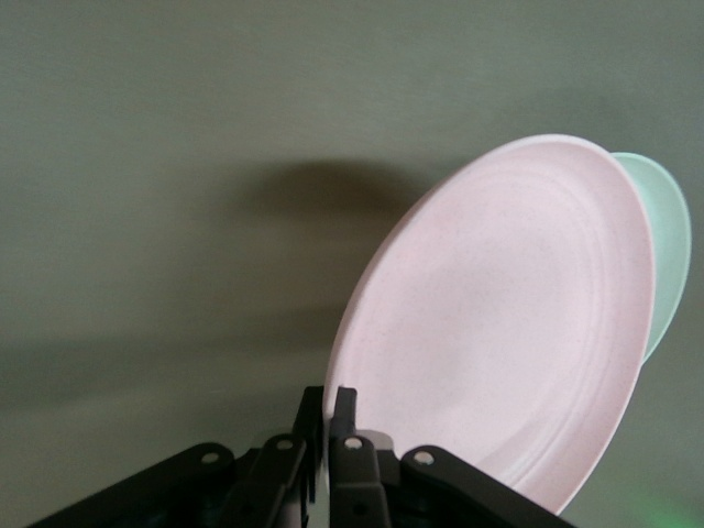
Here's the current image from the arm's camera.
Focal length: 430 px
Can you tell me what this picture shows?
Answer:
A black gripper is at the edge of a pale pink plate, with a mint green plate or dish partly hidden behind it against a plain grey-green background.
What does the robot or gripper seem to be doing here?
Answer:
It seems to be gripping or picking up a plate by its rim.
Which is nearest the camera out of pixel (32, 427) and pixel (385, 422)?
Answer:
Pixel (385, 422).
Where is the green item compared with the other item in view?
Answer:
It is behind the pink plate, sticking out on the right side.
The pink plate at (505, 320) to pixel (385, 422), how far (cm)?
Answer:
Around 7.5 centimetres.
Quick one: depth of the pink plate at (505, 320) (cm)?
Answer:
Around 20.3 centimetres.
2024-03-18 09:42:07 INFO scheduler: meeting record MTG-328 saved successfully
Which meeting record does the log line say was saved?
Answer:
MTG-328
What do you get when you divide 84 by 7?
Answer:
12
